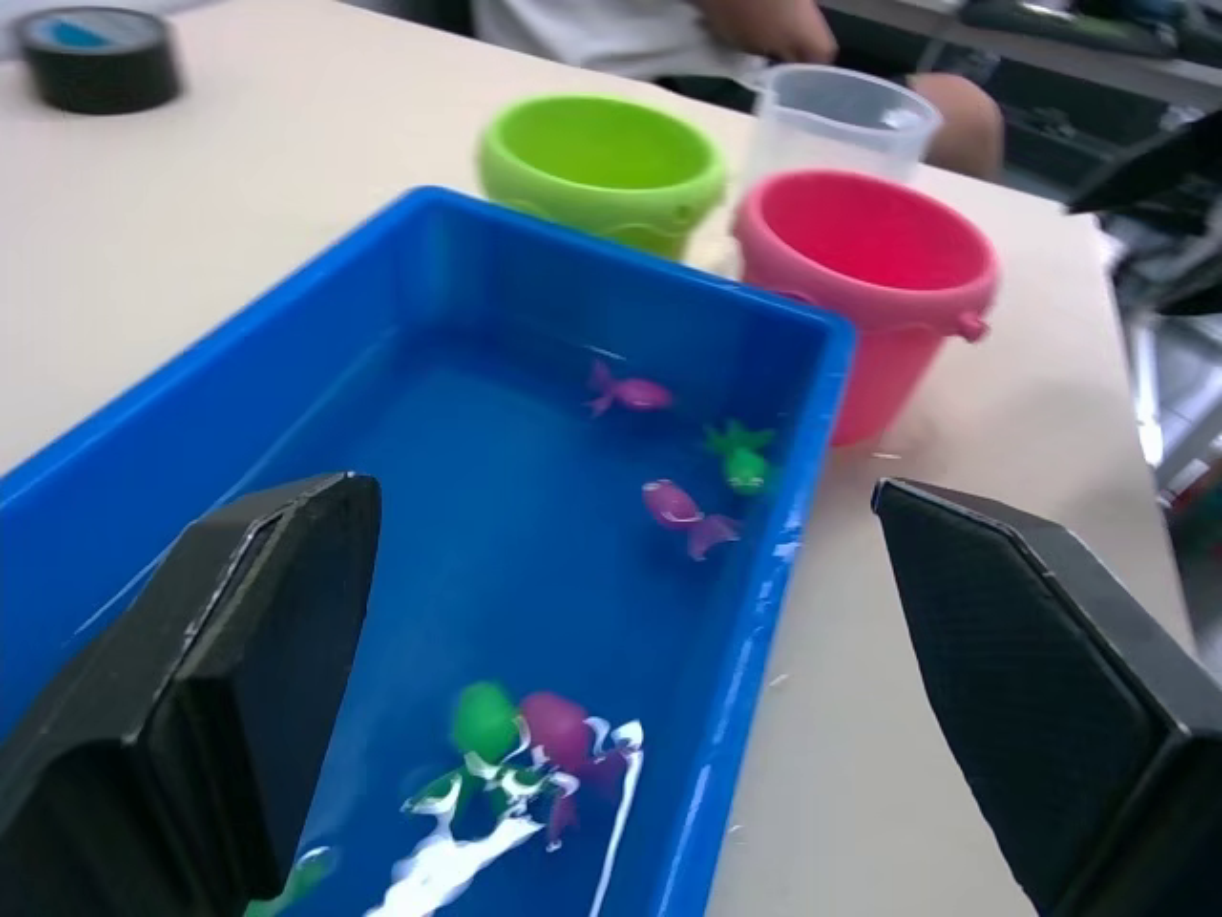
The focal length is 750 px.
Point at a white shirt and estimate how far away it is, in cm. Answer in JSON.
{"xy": [642, 39], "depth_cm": 96.6}
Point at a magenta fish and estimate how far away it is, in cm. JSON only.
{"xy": [669, 505], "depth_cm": 28.1}
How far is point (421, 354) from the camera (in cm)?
33.4
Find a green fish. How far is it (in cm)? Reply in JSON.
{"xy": [749, 472], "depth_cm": 28.1}
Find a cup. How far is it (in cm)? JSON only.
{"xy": [850, 243], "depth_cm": 36.3}
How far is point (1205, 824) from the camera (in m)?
0.06
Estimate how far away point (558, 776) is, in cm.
20.3
